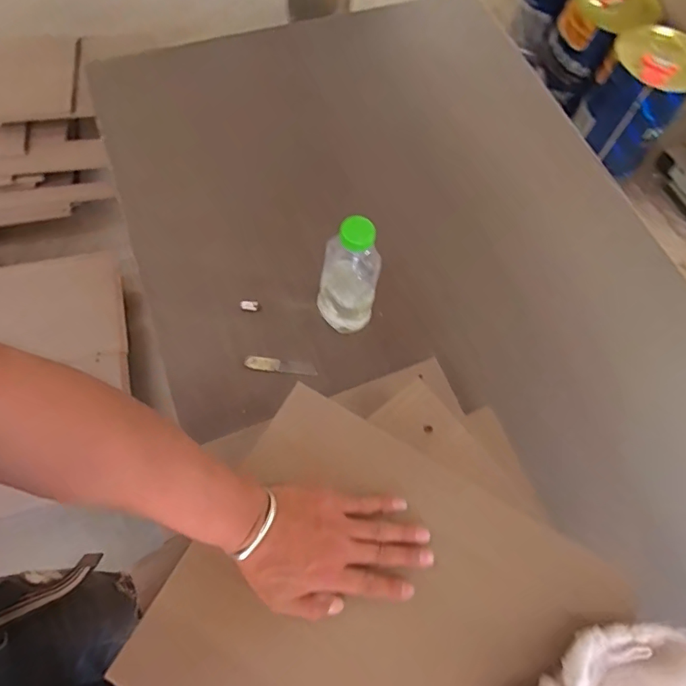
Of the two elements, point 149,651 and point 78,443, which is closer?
point 78,443

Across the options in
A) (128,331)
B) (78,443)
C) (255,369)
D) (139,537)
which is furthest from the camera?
(128,331)

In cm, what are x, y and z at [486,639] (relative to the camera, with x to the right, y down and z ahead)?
(13.2, 27.3, 44.3)

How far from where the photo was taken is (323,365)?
72.8cm

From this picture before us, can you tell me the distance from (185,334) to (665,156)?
174.0cm

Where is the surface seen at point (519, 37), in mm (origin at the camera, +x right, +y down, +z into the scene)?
(641, -1112, 1752)

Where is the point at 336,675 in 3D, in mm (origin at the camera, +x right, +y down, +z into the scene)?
(-6, 306, 443)

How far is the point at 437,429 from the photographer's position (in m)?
0.539

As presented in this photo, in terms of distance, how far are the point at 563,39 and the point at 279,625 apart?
1.717 m

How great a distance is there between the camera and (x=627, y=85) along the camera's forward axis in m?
1.305

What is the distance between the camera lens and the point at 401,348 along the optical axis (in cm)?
73.0

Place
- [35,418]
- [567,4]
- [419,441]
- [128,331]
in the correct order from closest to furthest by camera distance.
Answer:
[35,418] → [419,441] → [128,331] → [567,4]

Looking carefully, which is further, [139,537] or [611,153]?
[611,153]

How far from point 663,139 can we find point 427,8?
108.9 cm

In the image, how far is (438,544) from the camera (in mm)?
478

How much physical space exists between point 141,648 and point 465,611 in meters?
0.293

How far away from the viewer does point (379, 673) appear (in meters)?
0.445

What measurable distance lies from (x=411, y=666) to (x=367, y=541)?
0.395 ft

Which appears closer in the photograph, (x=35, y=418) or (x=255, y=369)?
(x=35, y=418)

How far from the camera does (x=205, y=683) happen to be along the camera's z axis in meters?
0.423

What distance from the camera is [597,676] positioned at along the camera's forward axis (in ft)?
1.293

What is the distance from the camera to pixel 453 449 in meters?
0.533

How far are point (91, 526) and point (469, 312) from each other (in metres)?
1.023
